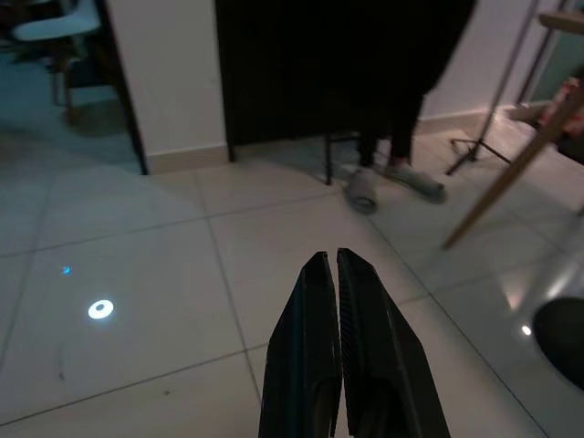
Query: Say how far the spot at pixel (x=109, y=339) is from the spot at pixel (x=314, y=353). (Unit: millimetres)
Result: 1000
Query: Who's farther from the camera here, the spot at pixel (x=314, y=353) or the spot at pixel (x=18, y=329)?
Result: spot at pixel (x=18, y=329)
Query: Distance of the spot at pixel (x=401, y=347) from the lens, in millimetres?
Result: 70
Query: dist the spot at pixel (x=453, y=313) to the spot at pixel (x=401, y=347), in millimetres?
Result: 1070
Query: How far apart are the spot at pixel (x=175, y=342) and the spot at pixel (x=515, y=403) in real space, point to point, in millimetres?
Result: 804
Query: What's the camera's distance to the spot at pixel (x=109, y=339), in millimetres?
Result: 907
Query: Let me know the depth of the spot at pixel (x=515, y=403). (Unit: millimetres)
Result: 837
